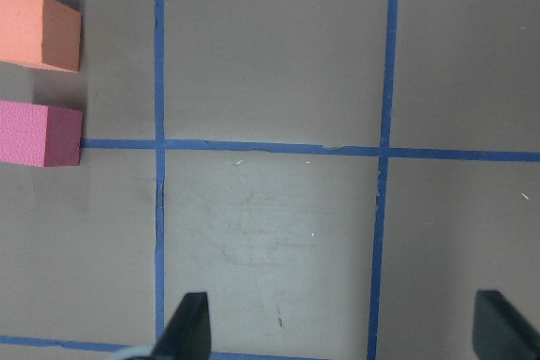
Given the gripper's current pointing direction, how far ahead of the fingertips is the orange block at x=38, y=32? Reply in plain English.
The approach depth from the fingertips to the orange block at x=38, y=32 is about 27.8 cm.
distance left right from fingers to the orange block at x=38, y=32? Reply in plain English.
In the left-right direction, the orange block at x=38, y=32 is displaced from the claw by 27.1 cm left.
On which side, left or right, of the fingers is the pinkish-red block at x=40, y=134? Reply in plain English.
The pinkish-red block at x=40, y=134 lies to the gripper's left.
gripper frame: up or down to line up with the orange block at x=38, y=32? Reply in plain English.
For pointing at the orange block at x=38, y=32, the required vertical shift in the gripper's frame is up.
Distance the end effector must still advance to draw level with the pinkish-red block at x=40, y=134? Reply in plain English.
In the pointing direction, the distance still to close between the jaws and the pinkish-red block at x=40, y=134 is 27.0 cm.
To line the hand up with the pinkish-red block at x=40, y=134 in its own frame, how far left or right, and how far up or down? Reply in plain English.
In the tool frame, pointing the fingers straight at the pinkish-red block at x=40, y=134 calls for a shift of 27.6 cm left and 4.0 cm up.
